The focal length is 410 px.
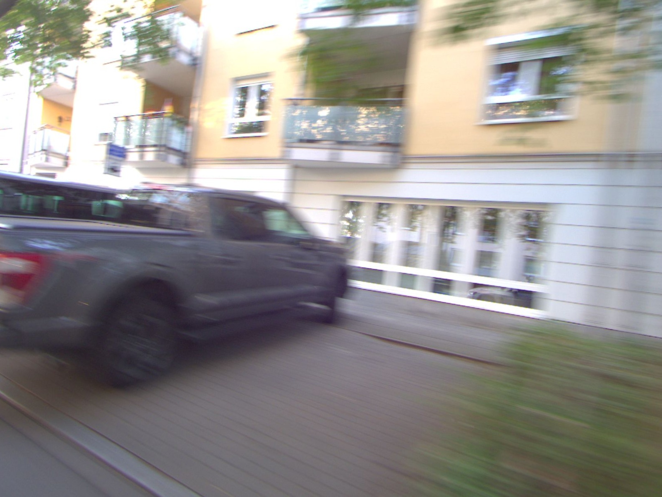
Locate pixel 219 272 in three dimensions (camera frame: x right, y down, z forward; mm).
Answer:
(-1228, 252, 4478)

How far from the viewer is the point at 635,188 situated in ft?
22.4

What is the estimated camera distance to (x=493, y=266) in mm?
7979

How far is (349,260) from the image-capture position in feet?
22.7

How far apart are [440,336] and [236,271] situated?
3774mm

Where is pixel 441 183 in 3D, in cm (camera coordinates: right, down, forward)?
(225, -127, 841)

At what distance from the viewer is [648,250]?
21.9 ft

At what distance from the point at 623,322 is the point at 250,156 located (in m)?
8.91

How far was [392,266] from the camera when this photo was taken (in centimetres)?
901

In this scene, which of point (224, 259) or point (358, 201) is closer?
point (224, 259)

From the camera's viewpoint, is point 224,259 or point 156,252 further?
point 224,259

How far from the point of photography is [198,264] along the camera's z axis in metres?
4.22

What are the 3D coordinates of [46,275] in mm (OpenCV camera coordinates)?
(-2153, 195, 3040)

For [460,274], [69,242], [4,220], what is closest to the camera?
[69,242]

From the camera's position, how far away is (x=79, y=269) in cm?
323

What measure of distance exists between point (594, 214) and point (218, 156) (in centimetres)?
913

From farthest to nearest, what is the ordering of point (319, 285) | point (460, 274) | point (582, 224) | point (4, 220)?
point (460, 274)
point (582, 224)
point (319, 285)
point (4, 220)

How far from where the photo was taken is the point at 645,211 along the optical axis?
21.7 feet

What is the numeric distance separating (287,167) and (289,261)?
17.5ft

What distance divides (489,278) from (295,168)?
519cm

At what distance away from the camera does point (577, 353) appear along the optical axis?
390 centimetres

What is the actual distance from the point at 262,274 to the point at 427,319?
4.32 meters

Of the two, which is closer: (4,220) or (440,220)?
(4,220)
